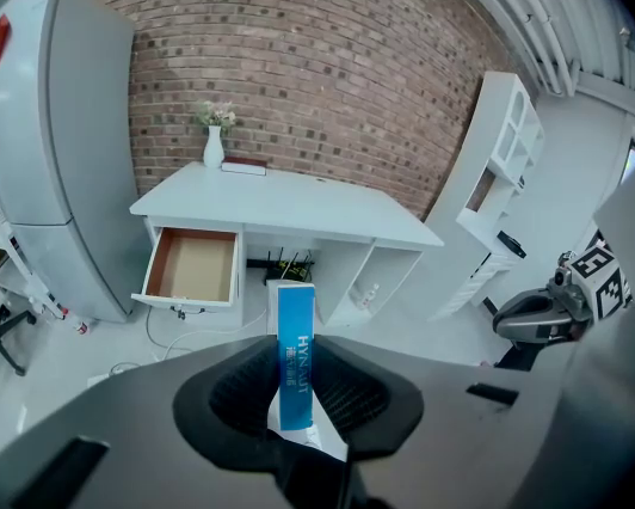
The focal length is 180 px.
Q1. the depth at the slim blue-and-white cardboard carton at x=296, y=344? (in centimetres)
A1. 9.9

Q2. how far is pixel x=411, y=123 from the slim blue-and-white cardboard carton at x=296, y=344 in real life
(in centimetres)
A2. 153.6

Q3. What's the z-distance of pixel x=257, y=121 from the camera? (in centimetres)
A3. 83.7

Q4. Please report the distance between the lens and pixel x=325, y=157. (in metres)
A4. 1.083

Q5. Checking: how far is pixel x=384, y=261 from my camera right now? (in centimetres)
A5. 115.7

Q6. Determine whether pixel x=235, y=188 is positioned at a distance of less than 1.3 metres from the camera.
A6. Yes

